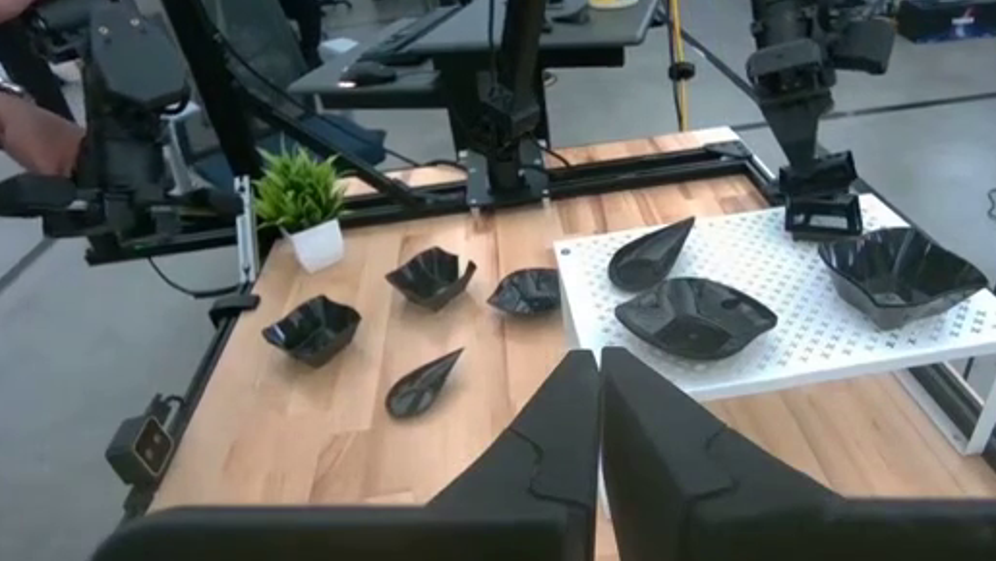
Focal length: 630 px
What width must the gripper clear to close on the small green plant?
~106 millimeters

